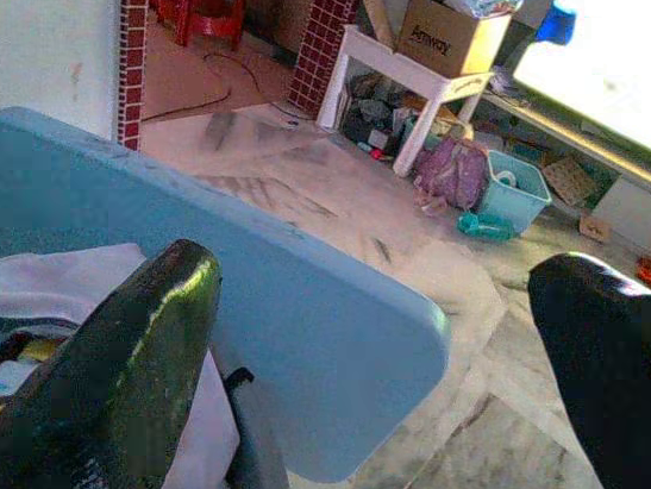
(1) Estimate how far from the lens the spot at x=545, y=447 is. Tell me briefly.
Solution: Along the camera's viewing axis, the spot at x=545, y=447 is 40.7 in out.
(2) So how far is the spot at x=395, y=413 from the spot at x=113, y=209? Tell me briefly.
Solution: The real-world distance between the spot at x=395, y=413 and the spot at x=113, y=209 is approximately 9.4 in.
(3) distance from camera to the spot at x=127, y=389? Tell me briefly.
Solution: The depth of the spot at x=127, y=389 is 2.5 in.
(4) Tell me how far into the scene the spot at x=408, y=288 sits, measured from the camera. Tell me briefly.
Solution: Along the camera's viewing axis, the spot at x=408, y=288 is 12.2 in out.
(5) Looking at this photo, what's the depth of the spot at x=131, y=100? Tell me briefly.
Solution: The estimated depth of the spot at x=131, y=100 from the camera is 48.6 in.
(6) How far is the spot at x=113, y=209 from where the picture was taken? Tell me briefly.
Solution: The distance between the lens and the spot at x=113, y=209 is 13.1 in.
